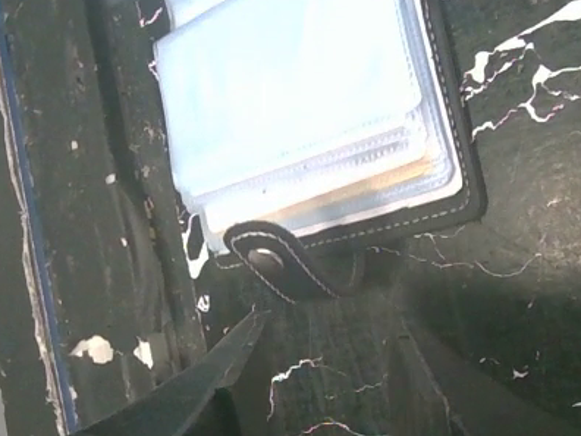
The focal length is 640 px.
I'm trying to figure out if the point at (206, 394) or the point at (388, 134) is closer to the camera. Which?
The point at (206, 394).
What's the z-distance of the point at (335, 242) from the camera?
19.7 centimetres.
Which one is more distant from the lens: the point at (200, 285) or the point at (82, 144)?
The point at (82, 144).
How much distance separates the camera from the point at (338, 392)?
20.0 centimetres.
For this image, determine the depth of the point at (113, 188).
27.5 centimetres.
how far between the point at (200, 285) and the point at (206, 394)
14.0 centimetres.
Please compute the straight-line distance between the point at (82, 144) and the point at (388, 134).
16.4 centimetres.
